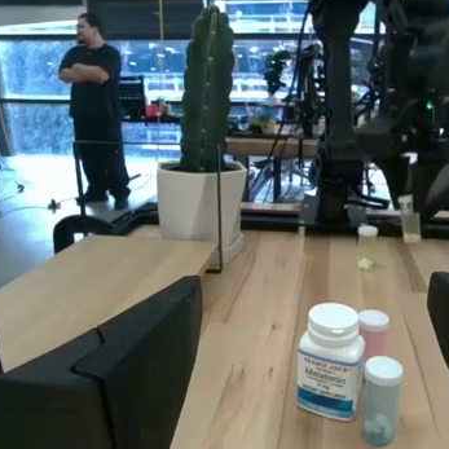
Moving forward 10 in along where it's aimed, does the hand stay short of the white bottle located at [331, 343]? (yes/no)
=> no
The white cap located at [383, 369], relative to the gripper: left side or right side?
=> In this image, the white cap located at [383, 369] sits on the gripper's right.
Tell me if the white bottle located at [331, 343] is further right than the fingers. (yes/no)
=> yes
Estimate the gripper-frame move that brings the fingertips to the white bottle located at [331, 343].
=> Measured from the fingertips in the gripper's own frame, the white bottle located at [331, 343] lies 30 mm to the right, 137 mm down and 166 mm forward.
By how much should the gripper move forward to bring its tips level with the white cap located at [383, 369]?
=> Along the tool axis, the white cap located at [383, 369] sits beyond the tool tip by 147 mm.
